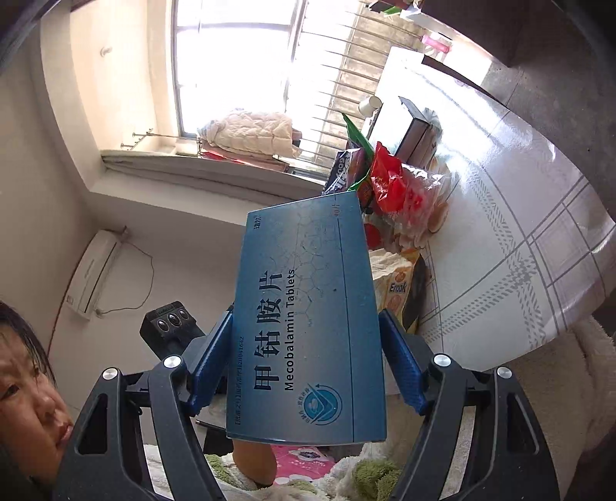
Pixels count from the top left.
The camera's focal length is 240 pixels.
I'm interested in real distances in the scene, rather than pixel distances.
### Judging from the image, how far is the spot at pixel (x=253, y=423) from the spot at pixel (x=127, y=200)?
The estimated distance from the spot at pixel (x=127, y=200) to the spot at pixel (x=253, y=423) is 6.4 ft.

### Judging from the image, how far is the spot at pixel (x=236, y=60) from the spot at pixel (x=389, y=329)?
The estimated distance from the spot at pixel (x=389, y=329) to the spot at pixel (x=236, y=60) is 8.6 ft.

### Judging from the image, how far is the blue rectangular cardboard medicine box @ (x=308, y=308) from the spot at pixel (x=231, y=170)?
The estimated distance from the spot at pixel (x=231, y=170) to the blue rectangular cardboard medicine box @ (x=308, y=308) is 5.0 ft.

